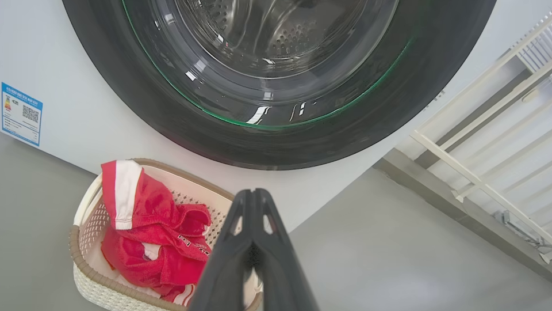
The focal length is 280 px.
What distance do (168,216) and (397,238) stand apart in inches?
40.76

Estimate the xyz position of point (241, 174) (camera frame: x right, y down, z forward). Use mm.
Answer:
(-64, 38, 532)

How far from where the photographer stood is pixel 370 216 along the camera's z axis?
1187 millimetres

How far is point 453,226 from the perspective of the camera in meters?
1.74

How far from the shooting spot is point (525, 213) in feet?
6.72

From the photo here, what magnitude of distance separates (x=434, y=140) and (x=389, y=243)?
906 millimetres

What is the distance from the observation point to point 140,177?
41.2cm

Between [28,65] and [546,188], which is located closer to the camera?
[28,65]

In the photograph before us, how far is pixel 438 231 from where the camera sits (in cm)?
153.3

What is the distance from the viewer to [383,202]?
54.04 inches

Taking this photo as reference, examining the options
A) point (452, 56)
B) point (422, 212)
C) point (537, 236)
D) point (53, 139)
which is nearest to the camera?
point (452, 56)

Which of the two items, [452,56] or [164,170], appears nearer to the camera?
[452,56]

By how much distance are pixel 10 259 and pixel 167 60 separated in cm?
40.0

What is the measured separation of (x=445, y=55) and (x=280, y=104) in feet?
0.72

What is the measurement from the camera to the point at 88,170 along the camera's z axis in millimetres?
569

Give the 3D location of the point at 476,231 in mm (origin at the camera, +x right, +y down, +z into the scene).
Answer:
(1311, 500, 1863)

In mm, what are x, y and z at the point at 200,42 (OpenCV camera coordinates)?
(-110, -168, 417)

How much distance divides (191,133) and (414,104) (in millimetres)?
320

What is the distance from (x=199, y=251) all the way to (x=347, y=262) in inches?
23.88

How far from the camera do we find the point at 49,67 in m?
0.41

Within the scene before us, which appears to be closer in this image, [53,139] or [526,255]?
[53,139]

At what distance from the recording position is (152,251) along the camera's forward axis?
1.482ft

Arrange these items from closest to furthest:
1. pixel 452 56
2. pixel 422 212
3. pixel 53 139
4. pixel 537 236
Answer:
pixel 452 56, pixel 53 139, pixel 422 212, pixel 537 236
